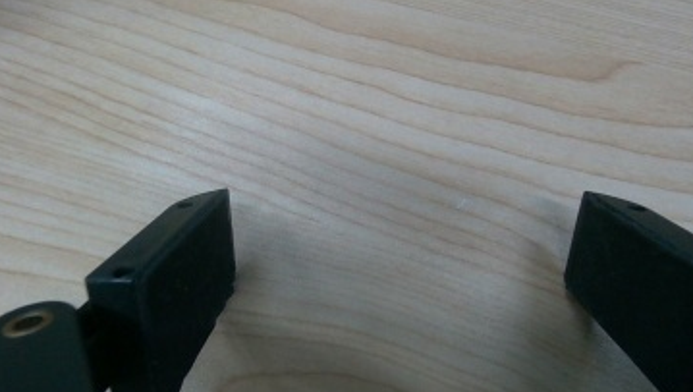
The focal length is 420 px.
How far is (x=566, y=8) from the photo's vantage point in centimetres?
14.3

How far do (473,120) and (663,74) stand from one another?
2.55 inches

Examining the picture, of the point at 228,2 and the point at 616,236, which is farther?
the point at 228,2

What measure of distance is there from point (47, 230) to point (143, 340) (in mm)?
70

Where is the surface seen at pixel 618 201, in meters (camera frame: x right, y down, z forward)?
(0.054, 0.001, 0.081)

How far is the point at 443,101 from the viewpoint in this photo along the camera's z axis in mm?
126

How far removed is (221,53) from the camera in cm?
13.8

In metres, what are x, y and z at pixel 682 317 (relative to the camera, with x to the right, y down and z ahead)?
(0.051, 0.019, 0.062)

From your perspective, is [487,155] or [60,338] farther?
[487,155]

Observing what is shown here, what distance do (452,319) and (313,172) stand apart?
0.172ft

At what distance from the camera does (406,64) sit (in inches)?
5.24

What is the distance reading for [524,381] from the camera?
3.54 inches

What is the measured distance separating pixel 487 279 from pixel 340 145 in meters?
0.05

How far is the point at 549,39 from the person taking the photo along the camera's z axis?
137mm

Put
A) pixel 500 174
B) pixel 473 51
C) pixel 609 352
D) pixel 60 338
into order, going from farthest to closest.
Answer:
1. pixel 473 51
2. pixel 500 174
3. pixel 609 352
4. pixel 60 338

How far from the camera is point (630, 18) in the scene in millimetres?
141

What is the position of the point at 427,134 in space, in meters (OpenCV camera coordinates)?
(0.023, -0.018, 0.121)

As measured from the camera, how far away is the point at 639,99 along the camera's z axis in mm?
124

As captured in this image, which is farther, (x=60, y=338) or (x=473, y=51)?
(x=473, y=51)

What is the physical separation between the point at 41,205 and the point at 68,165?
0.52 inches

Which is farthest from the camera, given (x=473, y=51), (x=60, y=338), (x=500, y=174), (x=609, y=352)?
(x=473, y=51)

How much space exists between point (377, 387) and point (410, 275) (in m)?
0.03

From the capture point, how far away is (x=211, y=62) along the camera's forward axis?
136 millimetres
